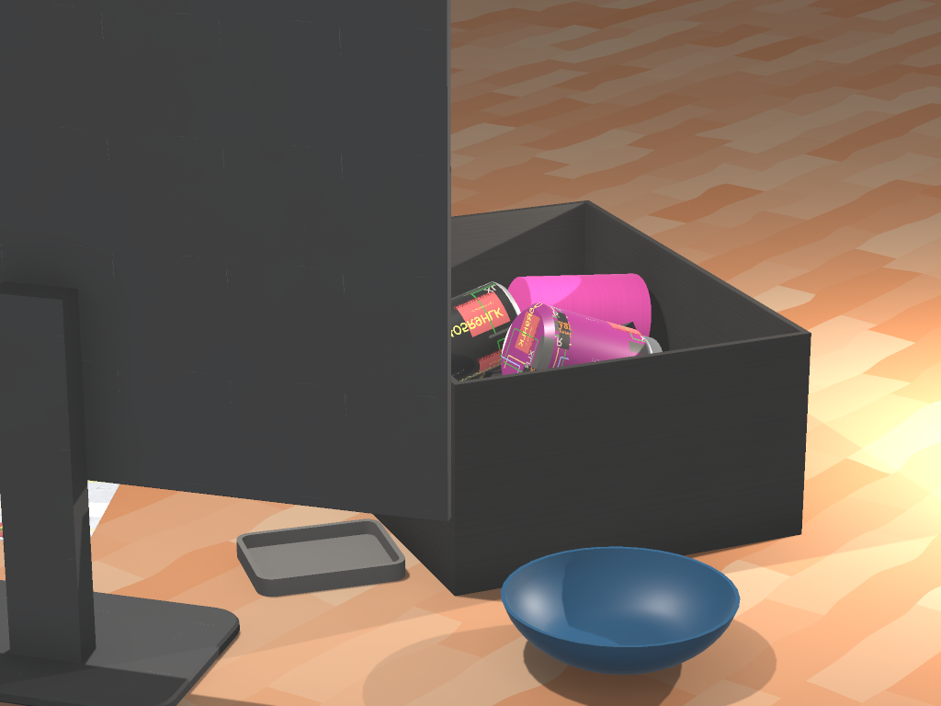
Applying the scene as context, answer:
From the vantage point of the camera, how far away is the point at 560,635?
1.905 metres

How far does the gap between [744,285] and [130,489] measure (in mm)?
787

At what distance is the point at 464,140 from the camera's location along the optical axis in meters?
3.239

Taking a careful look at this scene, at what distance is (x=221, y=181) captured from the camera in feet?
5.664

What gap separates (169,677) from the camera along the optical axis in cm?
182.8

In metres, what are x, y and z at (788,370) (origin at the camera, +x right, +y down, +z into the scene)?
(0.247, 0.013, 2.036)

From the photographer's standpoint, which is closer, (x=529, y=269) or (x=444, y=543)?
(x=444, y=543)

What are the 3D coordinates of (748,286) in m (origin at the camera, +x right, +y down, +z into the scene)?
(0.285, -0.068, 2.692)

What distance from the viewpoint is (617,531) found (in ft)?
6.627

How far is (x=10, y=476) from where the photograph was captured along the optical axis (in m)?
1.815

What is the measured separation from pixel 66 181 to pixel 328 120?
0.195 m

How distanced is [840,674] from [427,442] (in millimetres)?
354

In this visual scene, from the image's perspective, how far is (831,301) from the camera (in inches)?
104.23

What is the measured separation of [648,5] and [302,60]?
7.740ft

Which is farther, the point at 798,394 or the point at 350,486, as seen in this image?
the point at 798,394

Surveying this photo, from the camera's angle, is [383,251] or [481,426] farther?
[481,426]

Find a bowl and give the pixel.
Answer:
(619,608)

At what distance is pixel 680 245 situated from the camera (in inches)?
111.18
